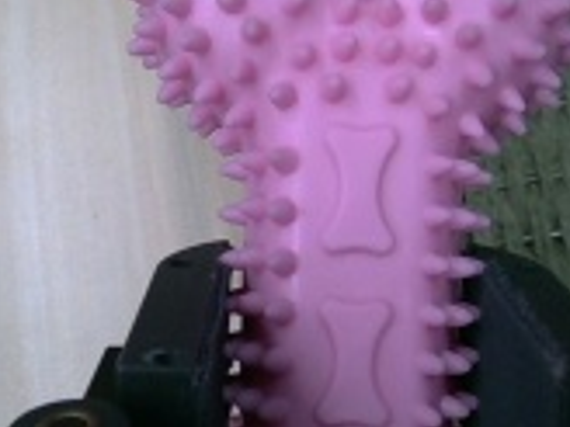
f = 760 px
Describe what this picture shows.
A pink rubbery toy covered in small spikes, with raised bone-shaped outlines on it, sits between two black gripper jaws above a pale surface, with a green textured material at the right.
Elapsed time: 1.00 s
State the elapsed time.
1.00 s
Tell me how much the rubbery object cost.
The photo doesn't show what it cost, so I can't tell.
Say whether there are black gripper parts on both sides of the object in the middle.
Yes, on both sides.
How far back is the surface at (x=217, y=237) relative to the surface at (x=345, y=203), as seen by the camera? Give it in metres. Answer in JSON.
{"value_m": 0.206}
